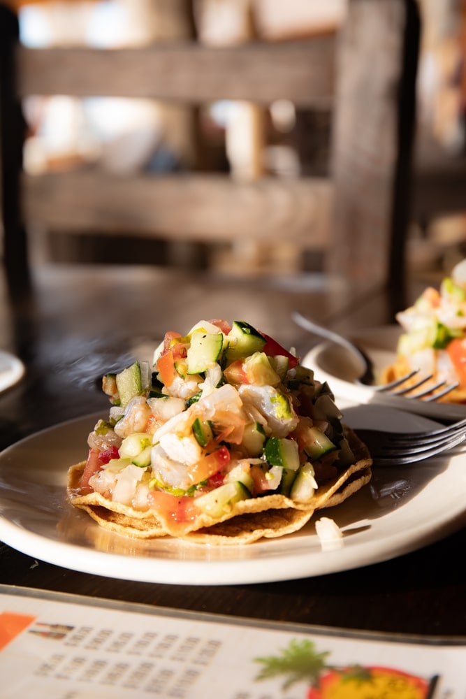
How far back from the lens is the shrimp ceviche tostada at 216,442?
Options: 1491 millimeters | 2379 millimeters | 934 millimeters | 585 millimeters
585 millimeters
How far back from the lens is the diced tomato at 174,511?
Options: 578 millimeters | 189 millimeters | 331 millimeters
578 millimeters
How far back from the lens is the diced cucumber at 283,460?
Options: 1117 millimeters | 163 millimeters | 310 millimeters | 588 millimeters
588 millimeters
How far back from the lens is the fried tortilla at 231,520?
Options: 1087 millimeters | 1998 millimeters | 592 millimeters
592 millimeters
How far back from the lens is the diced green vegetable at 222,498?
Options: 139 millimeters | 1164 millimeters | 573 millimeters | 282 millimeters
573 millimeters
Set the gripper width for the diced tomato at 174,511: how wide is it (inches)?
0.6 inches
